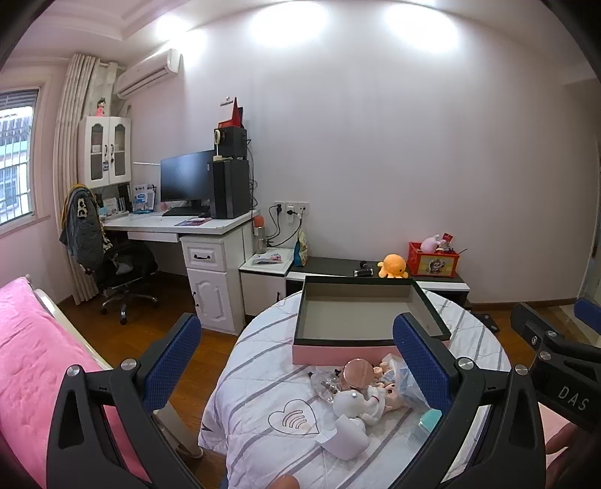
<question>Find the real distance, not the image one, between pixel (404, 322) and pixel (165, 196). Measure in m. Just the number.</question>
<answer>1.96</answer>
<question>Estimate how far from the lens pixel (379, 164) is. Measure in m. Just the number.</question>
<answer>1.40</answer>
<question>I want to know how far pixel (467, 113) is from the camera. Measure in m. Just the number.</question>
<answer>1.12</answer>
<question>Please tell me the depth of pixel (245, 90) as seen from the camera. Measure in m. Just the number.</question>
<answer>1.42</answer>
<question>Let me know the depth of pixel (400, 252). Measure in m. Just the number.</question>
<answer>1.54</answer>
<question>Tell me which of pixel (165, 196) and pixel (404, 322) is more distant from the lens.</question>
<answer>pixel (165, 196)</answer>
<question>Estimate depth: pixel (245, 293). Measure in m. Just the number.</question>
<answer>1.47</answer>
